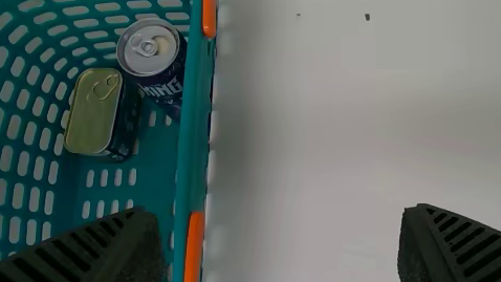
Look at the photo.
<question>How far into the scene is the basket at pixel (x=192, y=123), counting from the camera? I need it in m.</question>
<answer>0.26</answer>
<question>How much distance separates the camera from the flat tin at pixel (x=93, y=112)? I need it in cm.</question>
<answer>45</answer>
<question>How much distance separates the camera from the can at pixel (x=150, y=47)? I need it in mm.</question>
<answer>336</answer>
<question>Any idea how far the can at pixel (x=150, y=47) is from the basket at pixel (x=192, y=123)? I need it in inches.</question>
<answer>5</answer>
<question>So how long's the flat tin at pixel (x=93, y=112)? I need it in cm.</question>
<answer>10</answer>
